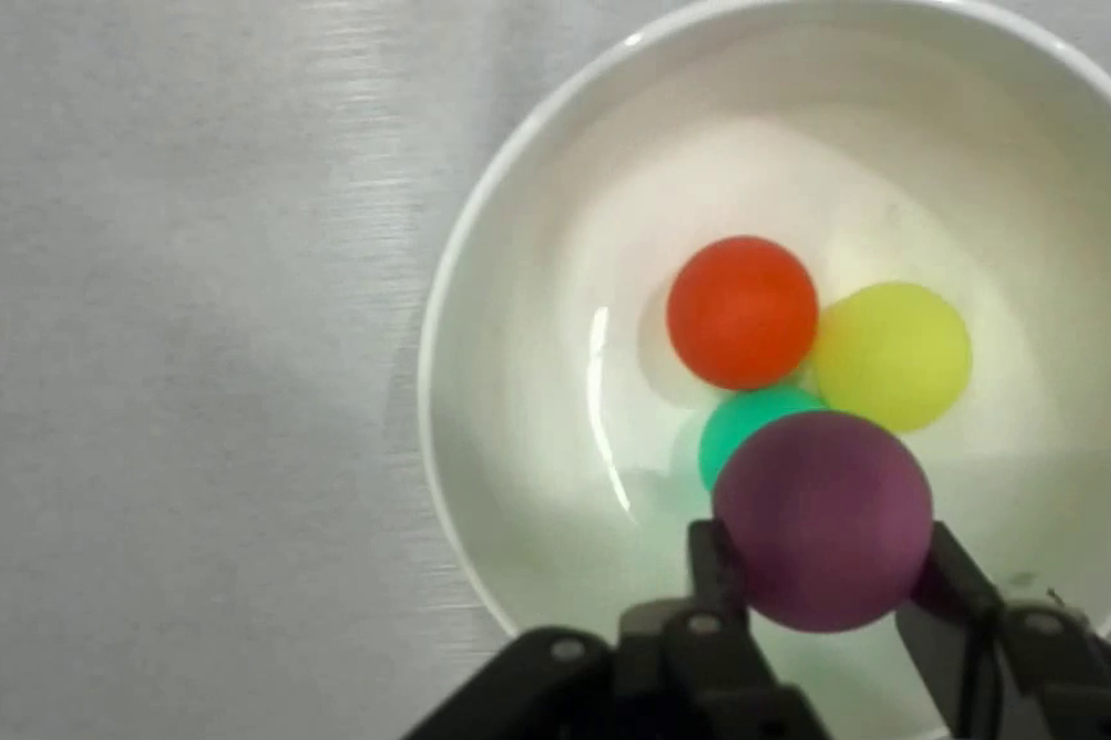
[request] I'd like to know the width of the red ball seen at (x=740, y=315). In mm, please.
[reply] 37mm
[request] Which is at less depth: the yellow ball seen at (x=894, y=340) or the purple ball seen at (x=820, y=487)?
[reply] the purple ball
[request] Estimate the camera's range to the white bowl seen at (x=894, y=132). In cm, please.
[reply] 23.1cm
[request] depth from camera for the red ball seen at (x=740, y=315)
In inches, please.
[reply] 8.9in
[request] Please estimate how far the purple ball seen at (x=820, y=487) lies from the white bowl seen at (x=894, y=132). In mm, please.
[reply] 118mm
